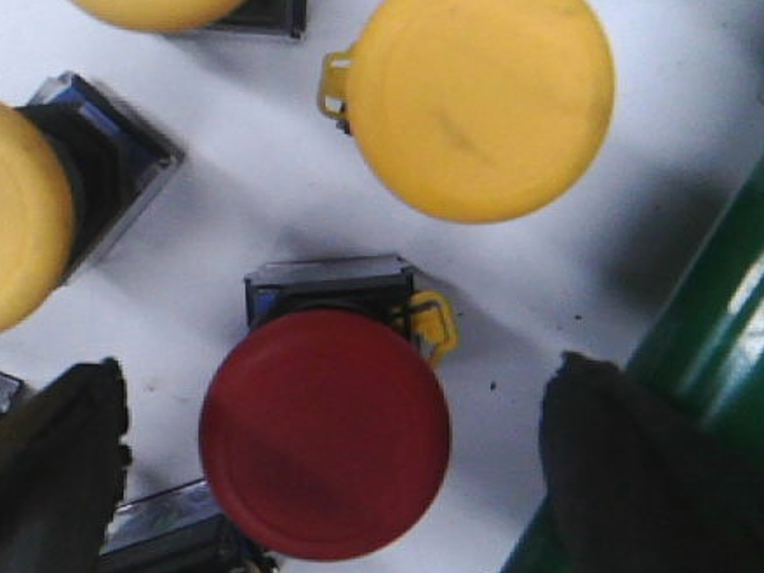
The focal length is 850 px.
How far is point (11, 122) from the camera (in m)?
0.124
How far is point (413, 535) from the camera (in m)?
0.208
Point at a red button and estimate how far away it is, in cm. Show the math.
Pixel: (326, 432)
Edges: (325, 310), (325, 559)
Size in the image = 559 - 310 = 249 px
Actual size ≈ 3.8 cm
Depth = focal length × actual size / size in the image = 850 × 3.8 / 249 = 13.0 cm
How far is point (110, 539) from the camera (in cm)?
19.3
